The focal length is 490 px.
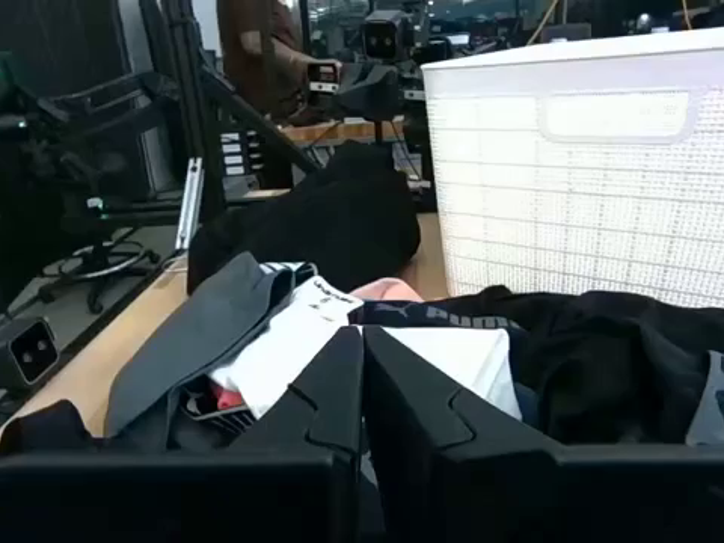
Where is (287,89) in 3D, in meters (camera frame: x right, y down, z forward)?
(-0.307, -0.743, 1.986)

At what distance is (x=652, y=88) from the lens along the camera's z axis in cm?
32.2

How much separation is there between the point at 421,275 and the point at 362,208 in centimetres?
10.0

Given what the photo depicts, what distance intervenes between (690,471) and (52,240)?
357.6 cm

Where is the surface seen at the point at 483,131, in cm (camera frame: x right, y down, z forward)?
(9.4, -10.9, 39.2)

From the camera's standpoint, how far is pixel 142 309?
52.4 centimetres

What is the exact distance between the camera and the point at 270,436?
60 mm

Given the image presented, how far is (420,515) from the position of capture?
2.62 inches

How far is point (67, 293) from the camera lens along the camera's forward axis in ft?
8.90

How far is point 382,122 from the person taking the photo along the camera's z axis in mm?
610

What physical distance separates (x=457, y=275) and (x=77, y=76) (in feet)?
11.89

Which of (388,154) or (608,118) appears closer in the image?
(608,118)

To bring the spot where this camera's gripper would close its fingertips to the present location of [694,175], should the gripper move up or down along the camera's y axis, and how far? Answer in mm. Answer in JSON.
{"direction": "up", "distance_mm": 81}

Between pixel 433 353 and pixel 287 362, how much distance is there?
7.9 centimetres

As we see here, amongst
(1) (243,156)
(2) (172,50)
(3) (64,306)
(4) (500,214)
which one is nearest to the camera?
(4) (500,214)

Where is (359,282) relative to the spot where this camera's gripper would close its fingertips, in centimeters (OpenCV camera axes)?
(-0.5, -0.7, 39.7)

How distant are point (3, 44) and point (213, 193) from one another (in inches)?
108.06

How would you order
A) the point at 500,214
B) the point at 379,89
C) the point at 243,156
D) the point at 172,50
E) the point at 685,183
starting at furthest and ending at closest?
the point at 243,156, the point at 172,50, the point at 379,89, the point at 500,214, the point at 685,183

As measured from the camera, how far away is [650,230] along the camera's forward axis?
1.187 feet

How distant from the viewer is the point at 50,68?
9.548ft

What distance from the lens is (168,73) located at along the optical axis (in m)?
0.69

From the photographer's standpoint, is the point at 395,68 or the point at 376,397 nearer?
the point at 376,397

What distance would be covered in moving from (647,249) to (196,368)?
12.79 inches

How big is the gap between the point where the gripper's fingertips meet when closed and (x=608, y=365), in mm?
183

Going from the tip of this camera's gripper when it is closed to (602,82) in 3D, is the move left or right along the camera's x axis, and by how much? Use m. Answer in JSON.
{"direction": "right", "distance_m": 0.156}

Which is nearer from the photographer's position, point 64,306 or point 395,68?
point 395,68

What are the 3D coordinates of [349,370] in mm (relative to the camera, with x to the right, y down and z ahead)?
(-2, 16, 82)
